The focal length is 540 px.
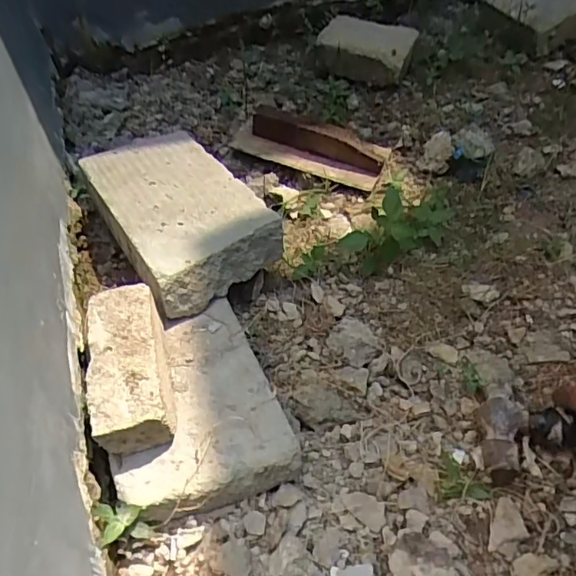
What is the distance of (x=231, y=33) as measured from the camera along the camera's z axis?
121.2 cm

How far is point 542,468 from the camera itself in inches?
24.62

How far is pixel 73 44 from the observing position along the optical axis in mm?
1166

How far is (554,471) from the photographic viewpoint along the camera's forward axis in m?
0.62

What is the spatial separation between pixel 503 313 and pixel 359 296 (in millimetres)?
209

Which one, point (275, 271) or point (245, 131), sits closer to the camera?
point (275, 271)

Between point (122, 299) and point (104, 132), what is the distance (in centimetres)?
57.4

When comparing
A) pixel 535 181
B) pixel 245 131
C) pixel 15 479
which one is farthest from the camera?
pixel 245 131

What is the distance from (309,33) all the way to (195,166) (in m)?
0.54

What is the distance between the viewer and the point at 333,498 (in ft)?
2.07

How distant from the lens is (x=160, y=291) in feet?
2.22

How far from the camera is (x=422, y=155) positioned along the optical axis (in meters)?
1.03

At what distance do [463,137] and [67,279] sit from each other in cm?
71.3

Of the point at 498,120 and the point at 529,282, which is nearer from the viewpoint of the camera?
the point at 529,282

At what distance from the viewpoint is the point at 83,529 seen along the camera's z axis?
499mm

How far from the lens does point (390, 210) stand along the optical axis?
0.83 m

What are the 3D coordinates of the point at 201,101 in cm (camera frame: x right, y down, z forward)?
(-19.0, -40.9, 118.4)

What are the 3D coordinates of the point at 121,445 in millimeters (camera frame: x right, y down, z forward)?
(-175, 165, 568)

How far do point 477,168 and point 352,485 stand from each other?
0.59 metres

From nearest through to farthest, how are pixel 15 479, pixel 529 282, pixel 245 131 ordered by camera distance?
pixel 15 479 → pixel 529 282 → pixel 245 131

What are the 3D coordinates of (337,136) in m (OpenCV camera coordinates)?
(0.090, -0.276, 0.982)

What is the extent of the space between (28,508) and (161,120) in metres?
0.90
